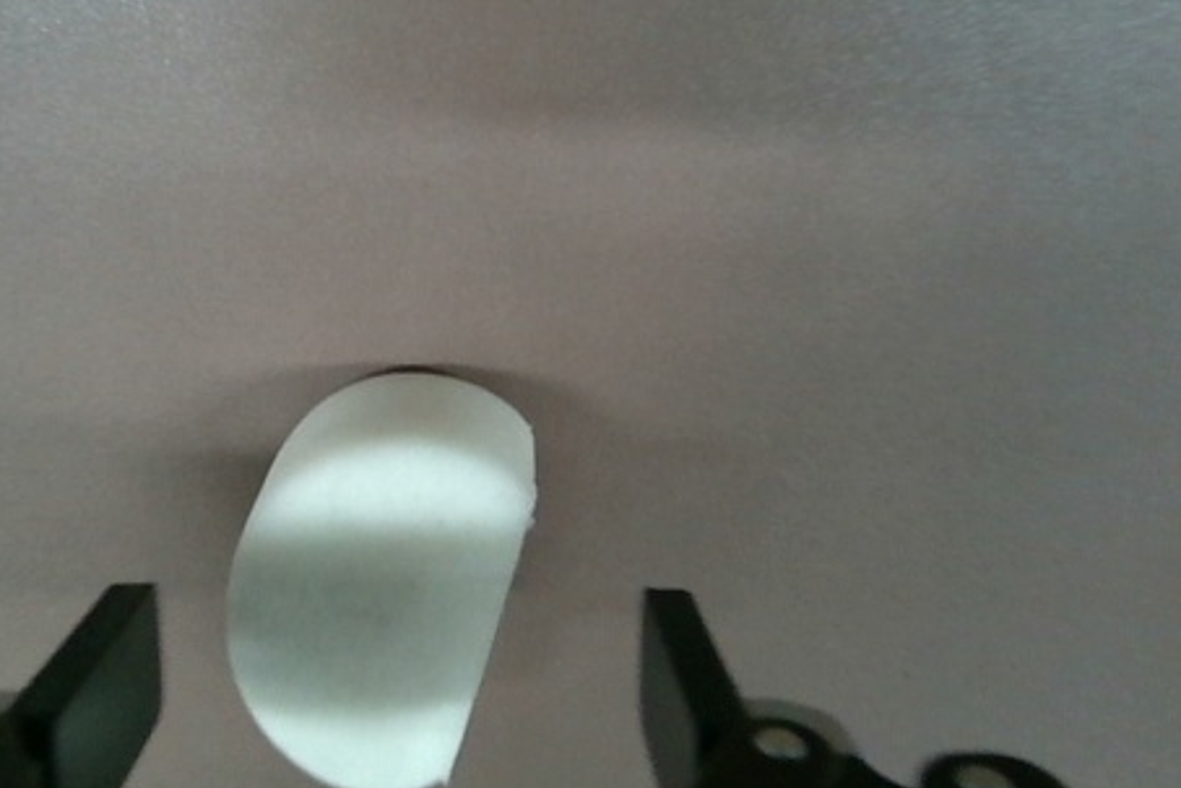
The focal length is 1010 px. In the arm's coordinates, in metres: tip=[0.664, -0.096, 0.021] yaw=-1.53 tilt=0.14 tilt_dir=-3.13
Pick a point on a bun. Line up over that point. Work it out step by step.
Bun: pixel (373, 615)
Going straight down, the gripper lands at: (397, 662)
Error right in the picture ≈ -0.002 m
Error up in the picture ≈ 0.015 m
Picture right, in the arm's axes = (cos(yaw), sin(yaw)) = (cos(-1.53), sin(-1.53)) = (0.041, -0.999)
Picture up, in the arm's axes = (-sin(yaw), cos(yaw)) = (0.999, 0.041)
Move = error right × picture right + error up × picture up = -0.002 × (0.041, -0.999) + 0.015 × (0.999, 0.041) = (0.015, 0.003) m
Target = tip + move = (0.664, -0.096) + (0.015, 0.003) = (0.679, -0.093) m
Length of the move = √(0.015² + 0.003²) = 0.015 m
Lined up already (within 0.02 m)? 0.015 < 0.02, so yes
